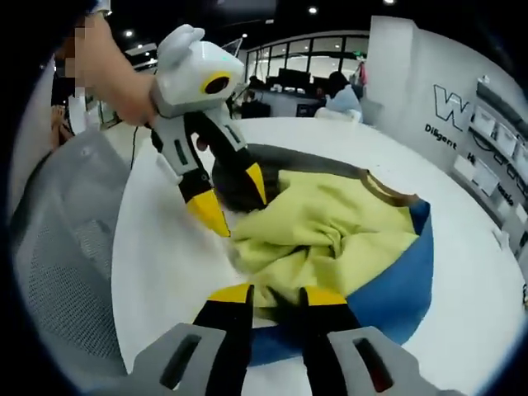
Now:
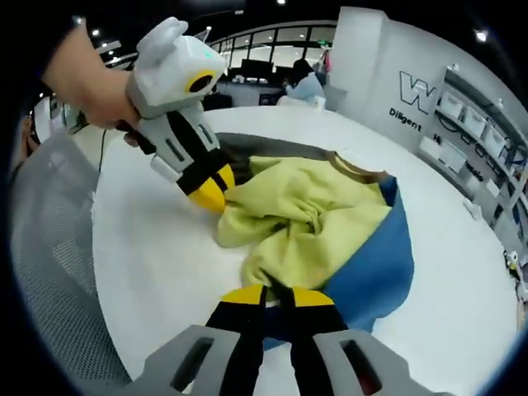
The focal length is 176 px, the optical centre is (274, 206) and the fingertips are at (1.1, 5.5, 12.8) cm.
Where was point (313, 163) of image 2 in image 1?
[343, 181]
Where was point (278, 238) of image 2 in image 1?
[294, 259]
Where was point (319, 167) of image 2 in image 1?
[349, 186]
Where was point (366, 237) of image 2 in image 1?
[386, 265]
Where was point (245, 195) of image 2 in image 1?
[264, 213]
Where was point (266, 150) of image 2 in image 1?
[296, 164]
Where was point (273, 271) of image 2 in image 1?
[281, 290]
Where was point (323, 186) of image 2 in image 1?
[351, 206]
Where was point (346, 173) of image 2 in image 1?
[377, 194]
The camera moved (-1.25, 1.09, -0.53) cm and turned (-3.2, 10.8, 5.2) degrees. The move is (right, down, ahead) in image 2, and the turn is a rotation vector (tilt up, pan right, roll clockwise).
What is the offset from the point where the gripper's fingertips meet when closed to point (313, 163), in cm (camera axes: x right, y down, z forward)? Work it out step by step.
Match in image 1: (343, 181)
Lens distortion: small
Without the rotation = (343, 181) rotated by (3.2, -10.8, -5.2) degrees = (305, 168)
Parallax in x = 305 - 313 = -8 px, too small to triangulate
Estimated depth: about 31.9 cm
Right of the camera: about 7.5 cm
Down from the camera: about -8.1 cm
From the fingertips = (right, down, depth) - fingertips = (7.5, -8.1, 31.9) - (1.1, 5.5, 12.8) = (6.4, -13.6, 19.1) cm
Between the fingers? no
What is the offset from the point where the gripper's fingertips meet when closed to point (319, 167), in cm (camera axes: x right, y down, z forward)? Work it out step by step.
Match in image 1: (349, 186)
Lens distortion: small
Without the rotation = (349, 186) rotated by (3.2, -10.8, -5.2) degrees = (310, 172)
Parallax in x = 310 - 319 = -9 px, too small to triangulate
Estimated depth: about 31.1 cm
Right of the camera: about 8.4 cm
Down from the camera: about -7.2 cm
From the fingertips = (right, down, depth) - fingertips = (8.4, -7.2, 31.1) - (1.1, 5.5, 12.8) = (7.3, -12.7, 18.3) cm
Between the fingers? no
